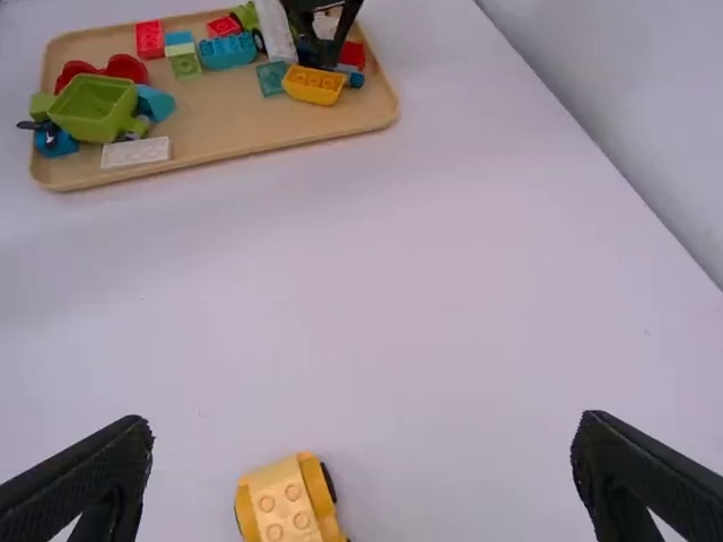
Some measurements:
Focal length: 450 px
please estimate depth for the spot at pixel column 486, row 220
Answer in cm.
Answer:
41.6 centimeters from the camera.
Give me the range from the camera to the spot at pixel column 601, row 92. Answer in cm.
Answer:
About 47.9 centimeters.
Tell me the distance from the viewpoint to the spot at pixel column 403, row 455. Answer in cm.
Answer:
About 30.8 centimeters from the camera.
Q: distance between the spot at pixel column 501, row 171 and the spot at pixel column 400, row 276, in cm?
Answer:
It's about 16.5 centimeters.
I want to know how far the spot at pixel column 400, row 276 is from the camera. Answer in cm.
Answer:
Its depth is about 38.4 centimeters.
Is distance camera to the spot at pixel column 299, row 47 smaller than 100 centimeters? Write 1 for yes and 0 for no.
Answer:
1
